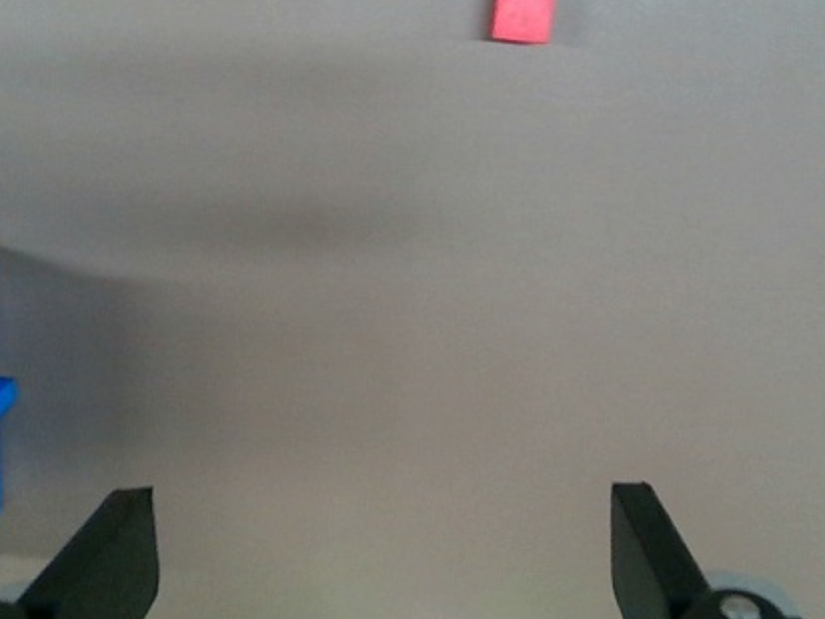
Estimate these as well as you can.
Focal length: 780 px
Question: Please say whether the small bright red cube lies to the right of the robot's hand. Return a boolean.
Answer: true

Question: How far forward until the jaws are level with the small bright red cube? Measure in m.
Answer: 0.342 meters

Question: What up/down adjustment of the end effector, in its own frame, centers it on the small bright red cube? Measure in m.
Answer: up by 0.155 meters

